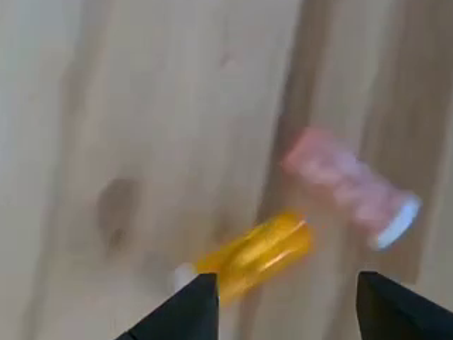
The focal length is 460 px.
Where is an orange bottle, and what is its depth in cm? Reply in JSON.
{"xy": [250, 253], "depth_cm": 20.6}
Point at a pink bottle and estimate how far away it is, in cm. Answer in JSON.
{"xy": [347, 189], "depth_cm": 22.4}
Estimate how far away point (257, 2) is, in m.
0.219
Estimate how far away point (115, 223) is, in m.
0.210
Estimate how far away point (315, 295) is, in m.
0.223
